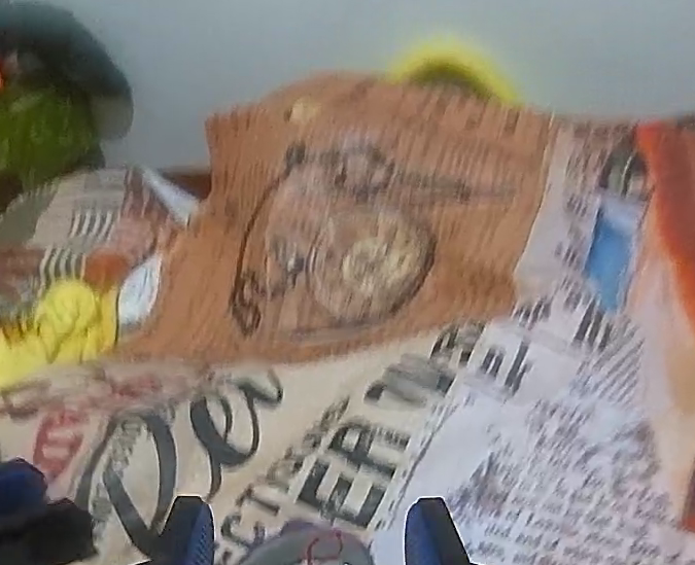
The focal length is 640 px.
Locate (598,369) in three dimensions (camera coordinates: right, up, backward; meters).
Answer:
(0.176, -0.057, -0.417)

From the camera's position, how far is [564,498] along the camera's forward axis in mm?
299

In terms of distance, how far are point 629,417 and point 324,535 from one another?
19.3cm

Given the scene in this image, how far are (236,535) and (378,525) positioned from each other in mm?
74

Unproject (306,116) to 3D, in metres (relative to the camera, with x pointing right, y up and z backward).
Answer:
(-0.044, 0.188, -0.705)

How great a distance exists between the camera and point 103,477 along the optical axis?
1.146 feet

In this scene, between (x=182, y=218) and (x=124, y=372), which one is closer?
(x=124, y=372)

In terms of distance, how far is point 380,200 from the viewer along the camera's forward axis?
2.146 feet

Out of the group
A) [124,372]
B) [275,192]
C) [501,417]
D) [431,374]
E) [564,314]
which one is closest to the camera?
[501,417]

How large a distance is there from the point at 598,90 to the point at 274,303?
3.442ft

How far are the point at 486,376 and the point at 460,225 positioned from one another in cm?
23.4

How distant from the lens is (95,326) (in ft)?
2.215

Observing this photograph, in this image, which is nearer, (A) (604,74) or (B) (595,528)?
(B) (595,528)

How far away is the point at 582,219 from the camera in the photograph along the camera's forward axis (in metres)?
0.600

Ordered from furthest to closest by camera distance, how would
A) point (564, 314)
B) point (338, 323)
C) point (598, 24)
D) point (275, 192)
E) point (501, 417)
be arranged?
point (598, 24)
point (275, 192)
point (338, 323)
point (564, 314)
point (501, 417)

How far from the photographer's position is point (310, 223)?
646 millimetres

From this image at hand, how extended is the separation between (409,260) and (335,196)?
0.358 feet

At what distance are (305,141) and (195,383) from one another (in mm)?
300

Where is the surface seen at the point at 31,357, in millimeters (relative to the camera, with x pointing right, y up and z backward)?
(-322, -71, -590)

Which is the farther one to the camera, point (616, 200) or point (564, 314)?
point (616, 200)

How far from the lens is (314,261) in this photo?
63.1 centimetres

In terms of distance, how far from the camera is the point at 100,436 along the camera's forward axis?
37.2 cm

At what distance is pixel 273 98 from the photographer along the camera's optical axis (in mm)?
756
